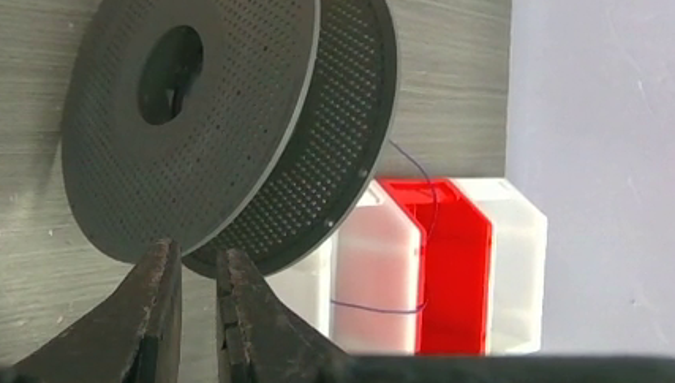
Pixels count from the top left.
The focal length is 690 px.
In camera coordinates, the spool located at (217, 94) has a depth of 316 mm.
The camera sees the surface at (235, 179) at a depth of 295 mm.
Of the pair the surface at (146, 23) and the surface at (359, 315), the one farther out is the surface at (359, 315).
